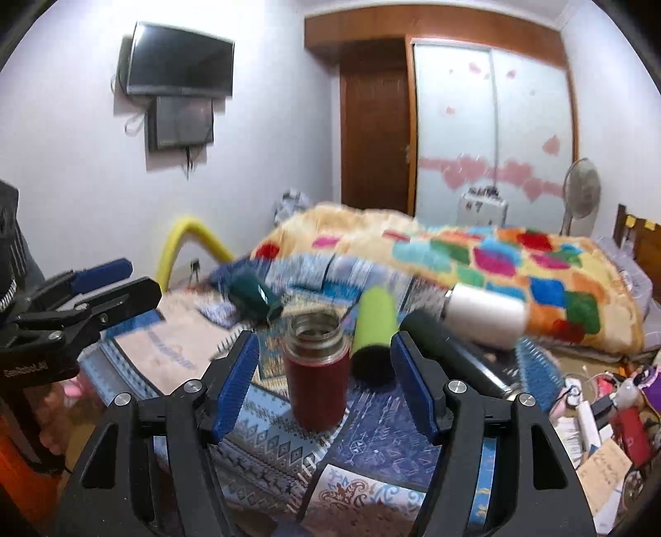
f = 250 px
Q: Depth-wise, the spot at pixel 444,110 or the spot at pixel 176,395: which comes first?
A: spot at pixel 176,395
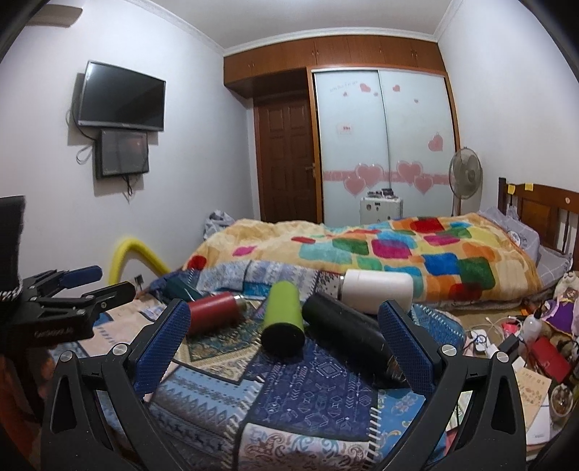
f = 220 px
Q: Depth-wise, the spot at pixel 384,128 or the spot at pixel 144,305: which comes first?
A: spot at pixel 144,305
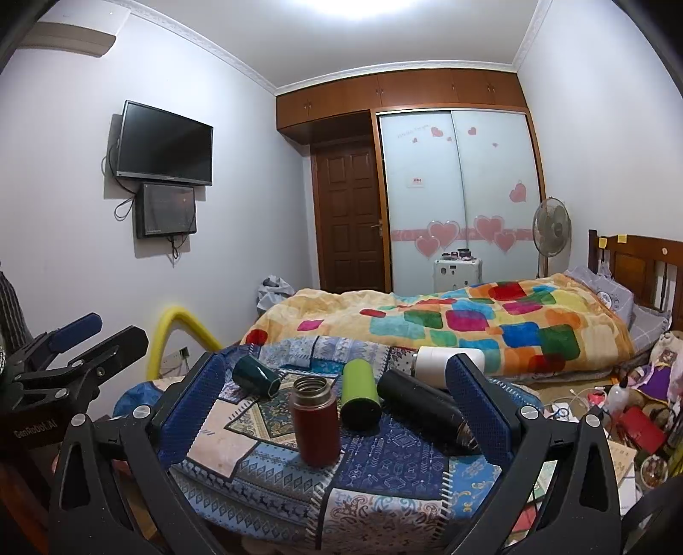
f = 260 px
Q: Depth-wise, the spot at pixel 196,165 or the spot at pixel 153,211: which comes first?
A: spot at pixel 153,211
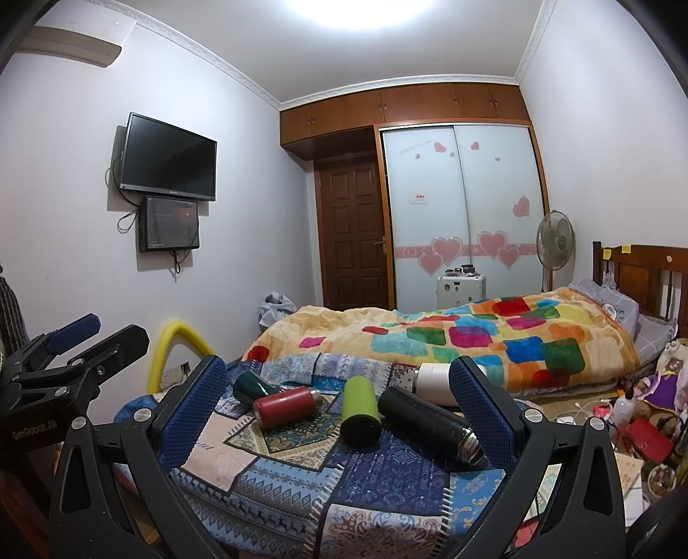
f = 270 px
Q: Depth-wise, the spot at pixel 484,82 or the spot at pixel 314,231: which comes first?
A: spot at pixel 484,82
